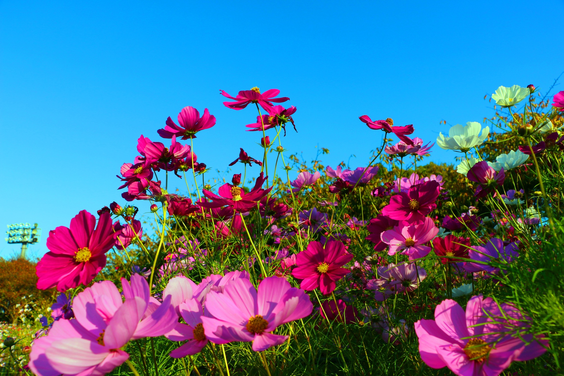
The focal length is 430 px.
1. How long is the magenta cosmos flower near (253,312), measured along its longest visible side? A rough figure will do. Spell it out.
Eight centimetres
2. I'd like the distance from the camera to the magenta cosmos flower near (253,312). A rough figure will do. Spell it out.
Thirty-two centimetres
